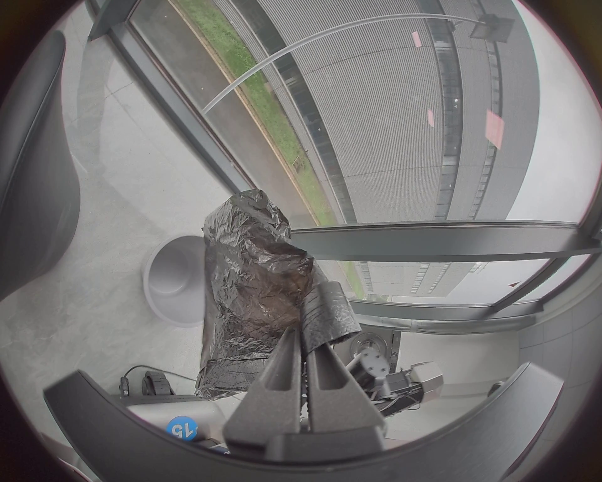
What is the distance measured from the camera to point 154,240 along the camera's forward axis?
1.347 ft

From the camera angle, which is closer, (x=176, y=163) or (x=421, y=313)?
(x=176, y=163)

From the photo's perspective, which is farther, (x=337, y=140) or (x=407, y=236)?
(x=407, y=236)

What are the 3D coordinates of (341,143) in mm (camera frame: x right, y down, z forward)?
(134, -325, 477)

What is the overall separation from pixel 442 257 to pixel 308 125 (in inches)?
28.04

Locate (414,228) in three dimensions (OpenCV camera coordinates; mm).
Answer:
(520, -62, 650)

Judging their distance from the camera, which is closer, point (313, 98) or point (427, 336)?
point (313, 98)

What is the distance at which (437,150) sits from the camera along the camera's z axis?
372mm

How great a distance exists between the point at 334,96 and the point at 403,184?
38.5 centimetres

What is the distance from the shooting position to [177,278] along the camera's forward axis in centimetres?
47.8

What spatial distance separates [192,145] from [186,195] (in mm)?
206

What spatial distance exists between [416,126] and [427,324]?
7.405 ft

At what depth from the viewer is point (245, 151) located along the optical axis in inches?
23.71

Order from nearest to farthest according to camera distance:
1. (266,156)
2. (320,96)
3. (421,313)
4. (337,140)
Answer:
(320,96)
(337,140)
(266,156)
(421,313)

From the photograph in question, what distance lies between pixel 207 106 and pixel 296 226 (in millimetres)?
745

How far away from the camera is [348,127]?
425 mm

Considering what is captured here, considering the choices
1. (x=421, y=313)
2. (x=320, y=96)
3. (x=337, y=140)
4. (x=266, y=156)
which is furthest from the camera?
(x=421, y=313)

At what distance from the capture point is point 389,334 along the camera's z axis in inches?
65.53

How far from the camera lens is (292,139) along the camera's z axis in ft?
1.685

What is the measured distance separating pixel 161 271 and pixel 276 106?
0.656 metres

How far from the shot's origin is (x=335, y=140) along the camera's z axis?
0.473 meters

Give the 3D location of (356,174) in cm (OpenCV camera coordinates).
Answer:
(20.7, -25.1, 56.0)

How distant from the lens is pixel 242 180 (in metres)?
0.681
